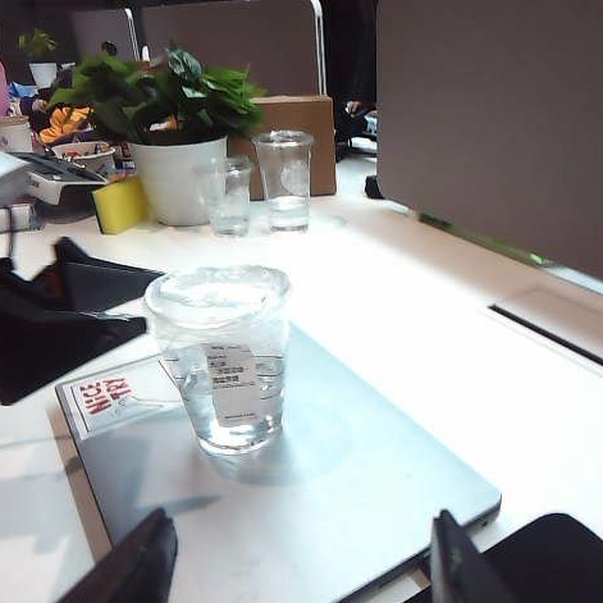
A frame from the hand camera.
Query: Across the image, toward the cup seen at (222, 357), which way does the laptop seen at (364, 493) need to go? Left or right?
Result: left
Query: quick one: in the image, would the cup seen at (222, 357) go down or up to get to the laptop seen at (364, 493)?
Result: down
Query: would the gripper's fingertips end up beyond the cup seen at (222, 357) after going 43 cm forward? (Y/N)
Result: Y
